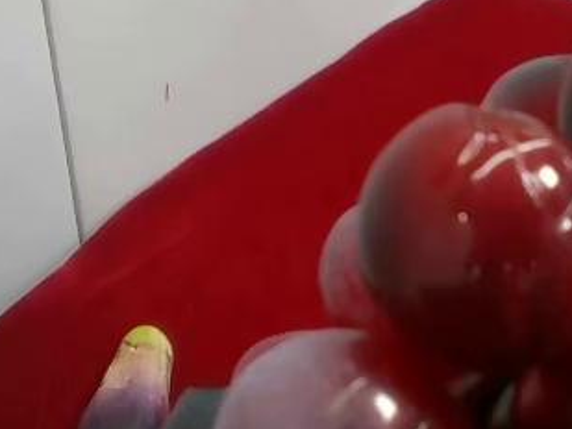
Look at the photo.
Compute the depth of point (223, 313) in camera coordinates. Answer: 23.0 inches
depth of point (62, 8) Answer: 22.0 inches
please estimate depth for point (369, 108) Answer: 28.7 inches
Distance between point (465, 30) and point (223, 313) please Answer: 13.0 inches
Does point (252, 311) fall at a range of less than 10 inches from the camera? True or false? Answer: false
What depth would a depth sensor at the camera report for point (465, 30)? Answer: 31.7 inches
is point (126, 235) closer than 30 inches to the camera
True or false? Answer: true
